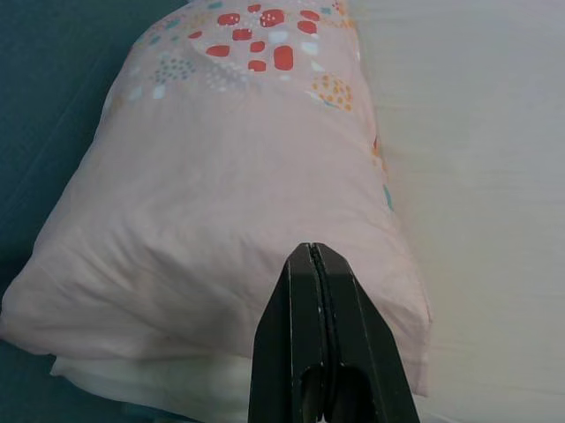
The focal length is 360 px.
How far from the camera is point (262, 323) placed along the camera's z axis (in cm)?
7.9

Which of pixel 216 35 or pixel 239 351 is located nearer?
pixel 239 351

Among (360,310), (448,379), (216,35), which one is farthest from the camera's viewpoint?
(216,35)

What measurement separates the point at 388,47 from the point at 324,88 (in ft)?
0.82

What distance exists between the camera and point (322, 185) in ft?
1.00

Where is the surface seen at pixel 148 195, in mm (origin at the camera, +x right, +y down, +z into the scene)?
(-117, -16, 322)

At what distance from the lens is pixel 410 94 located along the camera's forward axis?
503 millimetres

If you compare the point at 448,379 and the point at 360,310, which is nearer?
the point at 360,310

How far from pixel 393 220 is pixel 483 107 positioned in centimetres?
27.4

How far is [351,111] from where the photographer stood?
39.3 centimetres

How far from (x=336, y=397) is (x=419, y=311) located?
7.92 inches

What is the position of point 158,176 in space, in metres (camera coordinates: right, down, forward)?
(-0.112, -0.033, 0.333)

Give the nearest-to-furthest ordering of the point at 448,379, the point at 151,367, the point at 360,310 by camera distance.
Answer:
1. the point at 360,310
2. the point at 448,379
3. the point at 151,367

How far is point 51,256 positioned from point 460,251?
0.39 metres

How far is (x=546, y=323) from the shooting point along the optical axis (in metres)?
0.32

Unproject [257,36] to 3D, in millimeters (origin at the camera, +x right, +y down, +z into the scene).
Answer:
(-30, -218, 447)

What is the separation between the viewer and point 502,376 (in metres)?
0.31

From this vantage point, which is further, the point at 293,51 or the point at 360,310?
the point at 293,51

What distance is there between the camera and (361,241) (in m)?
0.28

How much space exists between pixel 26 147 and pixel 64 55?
139 mm

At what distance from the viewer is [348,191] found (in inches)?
11.94

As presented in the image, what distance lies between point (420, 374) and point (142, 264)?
0.758ft

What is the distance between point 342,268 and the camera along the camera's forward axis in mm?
90
